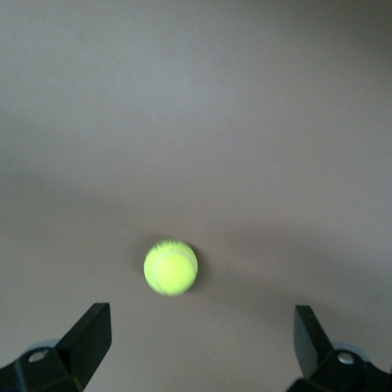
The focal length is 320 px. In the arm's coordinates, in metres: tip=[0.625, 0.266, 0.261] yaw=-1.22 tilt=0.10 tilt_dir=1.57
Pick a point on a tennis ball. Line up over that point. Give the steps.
Tennis ball: pixel (171, 267)
Going straight down, the gripper lands at: (233, 225)
Offset right in the picture ≈ -0.076 m
Offset up in the picture ≈ -0.044 m
Picture right, in the arm's axes = (cos(yaw), sin(yaw)) = (cos(-1.22), sin(-1.22)) = (0.344, -0.939)
Picture up, in the arm's axes = (-sin(yaw), cos(yaw)) = (0.939, 0.344)
Move = offset right × picture right + offset up × picture up = -0.076 × (0.344, -0.939) + (-0.044) × (0.939, 0.344) = (-0.067, 0.056) m
New position = tip + move = (0.625, 0.266) + (-0.067, 0.056) = (0.558, 0.322) m
Length of the move = √((-0.067)² + 0.056²) = 0.087 m
Lined up before moving (within 0.02 m)? 0.087 ≥ 0.02, so no
